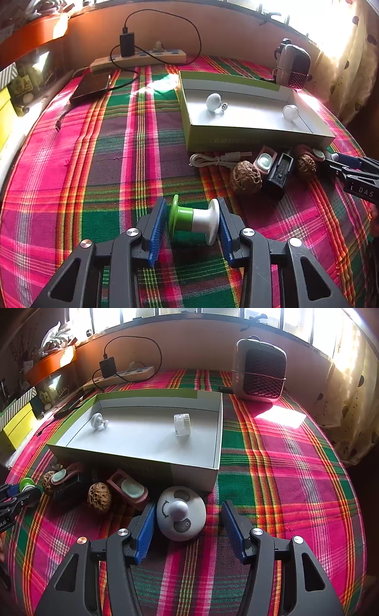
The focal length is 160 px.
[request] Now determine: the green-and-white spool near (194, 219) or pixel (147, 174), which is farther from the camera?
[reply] Pixel (147, 174).
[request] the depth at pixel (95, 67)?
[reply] Roughly 12.2 inches.
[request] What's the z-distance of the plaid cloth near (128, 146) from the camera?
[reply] Roughly 6.5 inches.
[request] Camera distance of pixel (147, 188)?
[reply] Roughly 5.3 inches.
